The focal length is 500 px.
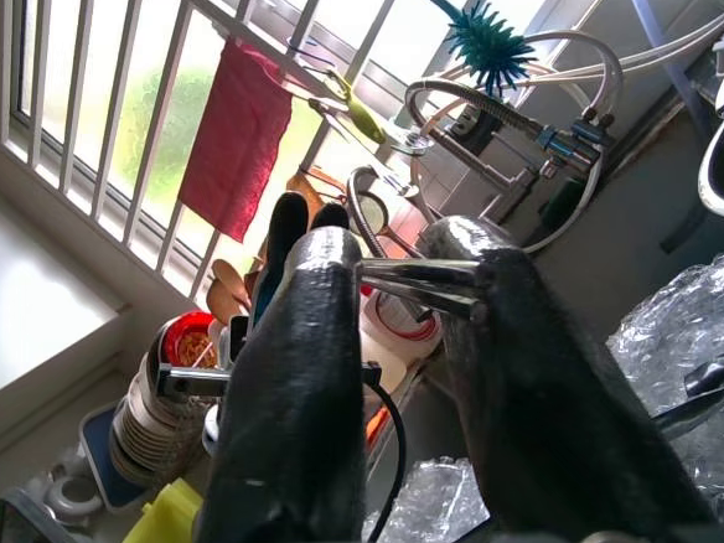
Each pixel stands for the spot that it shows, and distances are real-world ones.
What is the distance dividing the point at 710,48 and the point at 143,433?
3.525 feet

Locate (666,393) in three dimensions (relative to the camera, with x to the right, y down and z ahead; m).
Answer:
(0.083, 0.033, 0.136)

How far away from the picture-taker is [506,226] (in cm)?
62.9

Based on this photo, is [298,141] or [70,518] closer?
[298,141]

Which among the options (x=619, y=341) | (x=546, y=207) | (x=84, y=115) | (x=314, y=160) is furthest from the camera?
(x=84, y=115)

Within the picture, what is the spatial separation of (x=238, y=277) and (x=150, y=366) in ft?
0.796

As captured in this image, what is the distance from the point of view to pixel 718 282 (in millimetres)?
146

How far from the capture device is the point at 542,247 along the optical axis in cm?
59.8

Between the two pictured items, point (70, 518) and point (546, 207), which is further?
point (70, 518)

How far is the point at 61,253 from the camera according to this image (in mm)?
1148

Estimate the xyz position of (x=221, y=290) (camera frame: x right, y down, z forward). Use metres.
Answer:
(-0.251, 0.033, 0.874)

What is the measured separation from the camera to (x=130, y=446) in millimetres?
1031

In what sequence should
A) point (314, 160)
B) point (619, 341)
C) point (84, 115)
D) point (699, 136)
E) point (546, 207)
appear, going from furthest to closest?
1. point (84, 115)
2. point (314, 160)
3. point (546, 207)
4. point (699, 136)
5. point (619, 341)

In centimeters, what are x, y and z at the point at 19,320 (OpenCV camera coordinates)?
(-73.1, 10.4, 103.1)

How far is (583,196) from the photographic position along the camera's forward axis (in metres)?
0.547

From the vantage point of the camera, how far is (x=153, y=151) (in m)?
0.923

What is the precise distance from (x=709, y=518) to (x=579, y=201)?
0.546 m

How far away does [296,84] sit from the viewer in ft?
2.342

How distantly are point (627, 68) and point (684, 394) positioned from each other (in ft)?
1.523

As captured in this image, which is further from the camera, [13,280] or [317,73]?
[13,280]

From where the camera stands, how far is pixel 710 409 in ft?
0.407

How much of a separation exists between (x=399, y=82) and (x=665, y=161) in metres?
0.371

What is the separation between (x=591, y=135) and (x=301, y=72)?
0.439 metres
